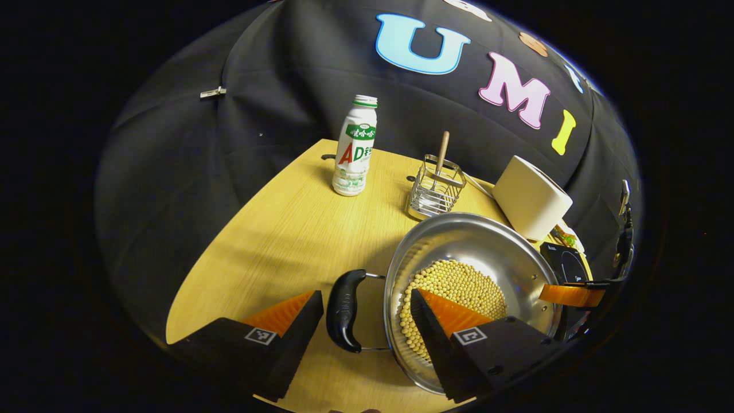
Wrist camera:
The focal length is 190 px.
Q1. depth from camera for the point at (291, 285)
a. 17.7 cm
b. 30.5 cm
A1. a

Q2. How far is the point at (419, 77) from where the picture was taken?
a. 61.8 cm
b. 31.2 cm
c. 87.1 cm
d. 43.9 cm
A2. d

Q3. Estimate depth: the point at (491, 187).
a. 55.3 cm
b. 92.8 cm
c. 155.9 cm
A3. a

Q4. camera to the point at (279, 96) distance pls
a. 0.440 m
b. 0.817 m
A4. a

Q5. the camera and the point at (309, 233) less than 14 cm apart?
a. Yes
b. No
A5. b

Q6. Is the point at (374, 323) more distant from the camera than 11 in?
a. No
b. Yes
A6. a

